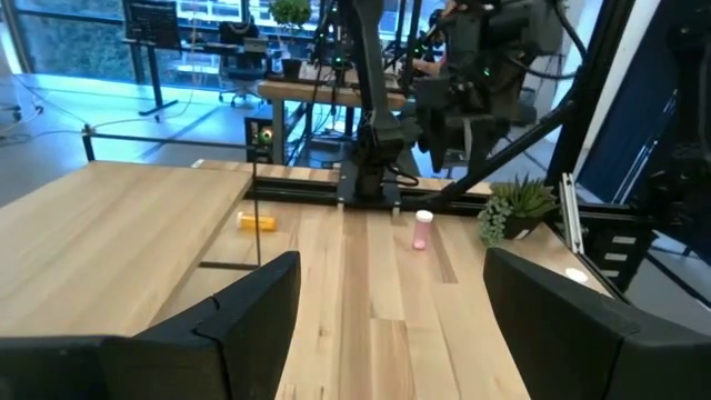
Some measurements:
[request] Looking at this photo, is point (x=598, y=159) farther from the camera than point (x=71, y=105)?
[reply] no
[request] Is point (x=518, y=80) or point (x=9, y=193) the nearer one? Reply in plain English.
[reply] Point (x=518, y=80) is nearer the lens.
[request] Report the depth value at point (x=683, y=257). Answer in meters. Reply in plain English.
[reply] Point (x=683, y=257) sits about 2.36 m away.
